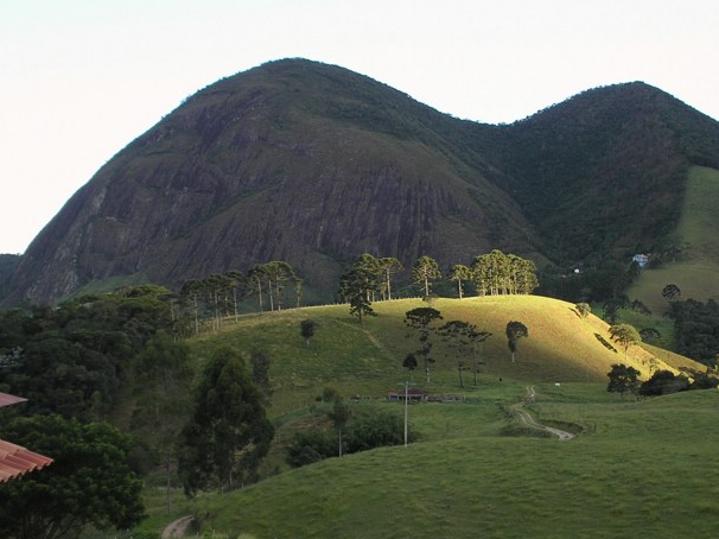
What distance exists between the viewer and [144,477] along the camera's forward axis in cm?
6893

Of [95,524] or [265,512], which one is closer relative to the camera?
[95,524]

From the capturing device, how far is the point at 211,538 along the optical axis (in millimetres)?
32019

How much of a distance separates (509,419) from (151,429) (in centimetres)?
3382

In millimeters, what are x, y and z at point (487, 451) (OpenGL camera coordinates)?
(8925, -12760, -54250)

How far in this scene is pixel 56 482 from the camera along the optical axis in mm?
31667

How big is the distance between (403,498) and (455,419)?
2918cm

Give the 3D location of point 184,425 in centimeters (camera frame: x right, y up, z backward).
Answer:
(-1472, -1316, -6595)

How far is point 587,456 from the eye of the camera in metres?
50.1

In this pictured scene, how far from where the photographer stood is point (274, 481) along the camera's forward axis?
55371mm

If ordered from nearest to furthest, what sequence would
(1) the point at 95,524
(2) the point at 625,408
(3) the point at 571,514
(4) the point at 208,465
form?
(1) the point at 95,524, (3) the point at 571,514, (4) the point at 208,465, (2) the point at 625,408

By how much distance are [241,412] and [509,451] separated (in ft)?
70.2

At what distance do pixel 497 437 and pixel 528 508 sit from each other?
20.6 m

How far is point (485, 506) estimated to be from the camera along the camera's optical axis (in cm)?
4260

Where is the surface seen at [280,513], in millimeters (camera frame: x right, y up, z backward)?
(-4901, -15178, -48430)

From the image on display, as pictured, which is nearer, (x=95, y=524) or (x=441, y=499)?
(x=95, y=524)

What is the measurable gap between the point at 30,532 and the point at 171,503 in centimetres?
2990

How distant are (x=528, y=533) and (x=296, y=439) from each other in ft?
116

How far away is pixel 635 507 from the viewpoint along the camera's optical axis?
39472mm

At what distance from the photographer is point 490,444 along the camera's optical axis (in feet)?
186

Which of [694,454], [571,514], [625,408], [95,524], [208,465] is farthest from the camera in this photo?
[625,408]

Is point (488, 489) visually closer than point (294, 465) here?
Yes

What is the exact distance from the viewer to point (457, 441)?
59.6 metres
